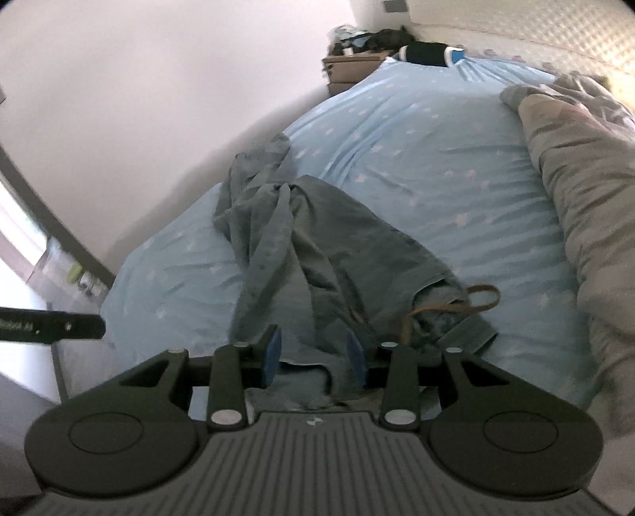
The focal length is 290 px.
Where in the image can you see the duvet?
[595, 206]

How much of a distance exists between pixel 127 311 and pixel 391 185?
2.235 ft

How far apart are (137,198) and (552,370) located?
1.343 metres

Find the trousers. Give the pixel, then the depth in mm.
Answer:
(318,254), 520 mm

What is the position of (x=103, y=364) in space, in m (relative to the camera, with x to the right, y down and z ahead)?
(-1.161, 0.590, 1.252)

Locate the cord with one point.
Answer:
(485, 307)

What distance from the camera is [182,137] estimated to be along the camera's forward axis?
1.075 m

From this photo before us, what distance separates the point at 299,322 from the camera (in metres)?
0.393

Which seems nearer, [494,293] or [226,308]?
[494,293]

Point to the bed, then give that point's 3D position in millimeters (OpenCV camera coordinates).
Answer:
(437, 167), at (280, -204, 603)

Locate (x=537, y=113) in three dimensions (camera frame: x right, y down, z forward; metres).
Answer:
(0.488, -0.314, 0.443)

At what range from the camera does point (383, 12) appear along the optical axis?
50.46 inches

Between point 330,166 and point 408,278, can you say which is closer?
point 408,278

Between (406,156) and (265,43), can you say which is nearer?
(406,156)

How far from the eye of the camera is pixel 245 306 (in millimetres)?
396

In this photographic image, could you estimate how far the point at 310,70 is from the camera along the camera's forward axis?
4.588 ft

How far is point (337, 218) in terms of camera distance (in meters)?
0.541

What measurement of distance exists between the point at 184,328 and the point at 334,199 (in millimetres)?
386

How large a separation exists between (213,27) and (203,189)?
2.468 feet

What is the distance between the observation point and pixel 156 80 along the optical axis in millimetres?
880

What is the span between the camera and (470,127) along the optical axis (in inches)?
26.49
